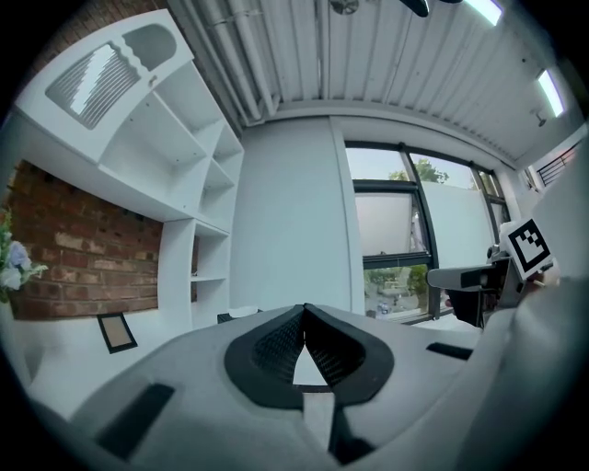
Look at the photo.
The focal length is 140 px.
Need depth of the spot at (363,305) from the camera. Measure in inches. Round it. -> That's 35 in.
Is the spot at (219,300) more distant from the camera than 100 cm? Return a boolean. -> False
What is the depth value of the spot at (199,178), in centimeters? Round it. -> That's 53 cm.
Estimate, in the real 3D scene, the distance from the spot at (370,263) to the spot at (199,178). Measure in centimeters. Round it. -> 140 cm or so.
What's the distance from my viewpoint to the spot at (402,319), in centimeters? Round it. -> Somewhere near 109 cm.
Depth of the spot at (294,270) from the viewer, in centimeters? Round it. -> Depth: 99 cm.
